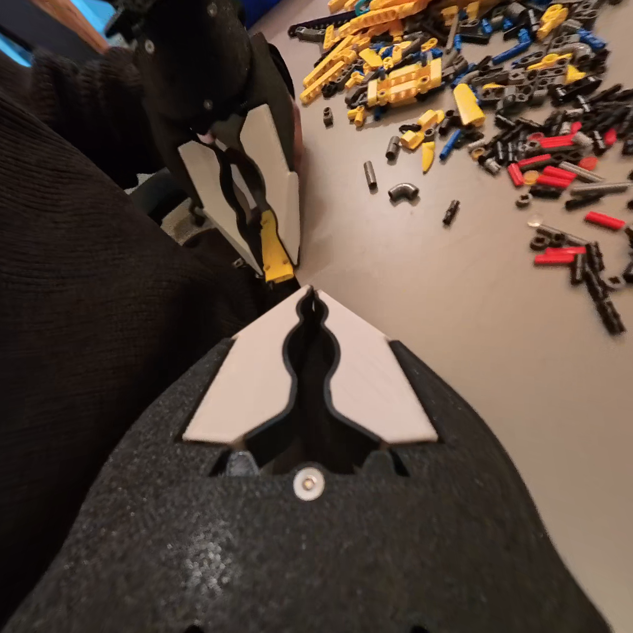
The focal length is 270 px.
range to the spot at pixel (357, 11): 28 centimetres
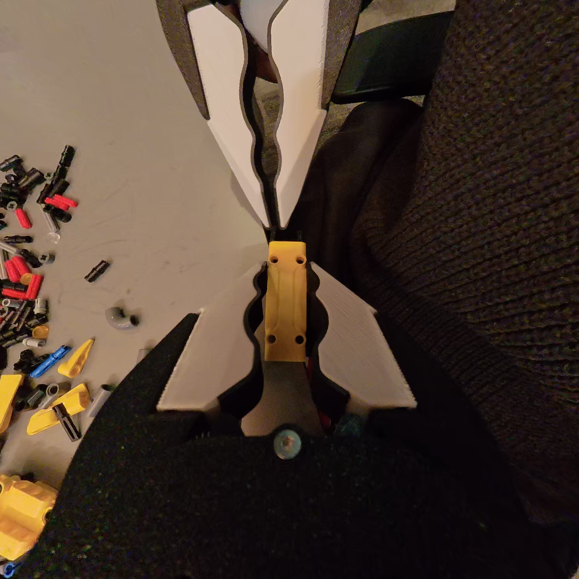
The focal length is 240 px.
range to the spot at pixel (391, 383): 7 centimetres
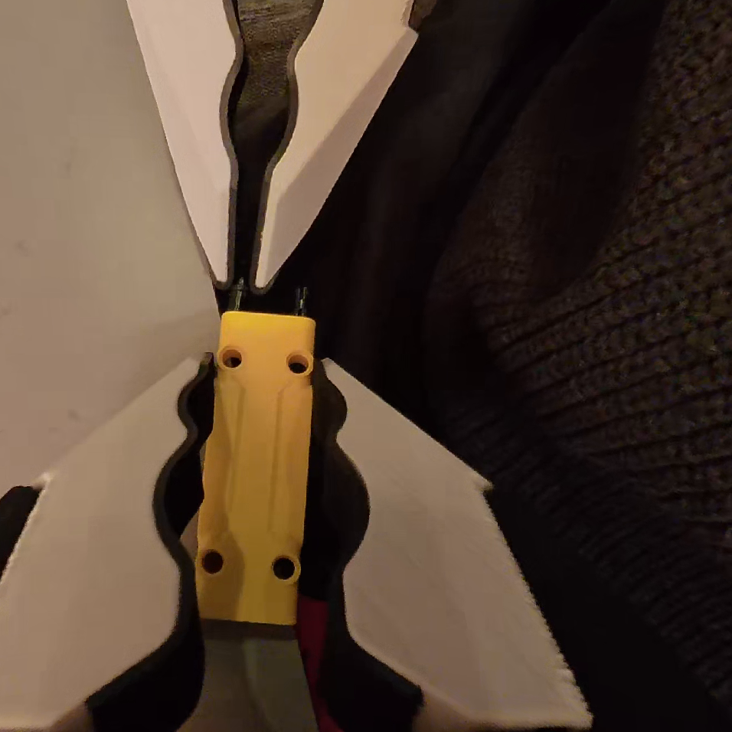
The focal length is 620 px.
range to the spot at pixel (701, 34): 14 centimetres
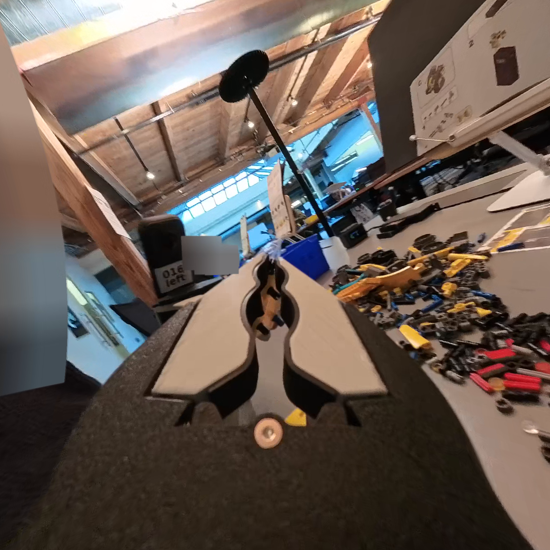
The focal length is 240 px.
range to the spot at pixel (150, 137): 437 centimetres
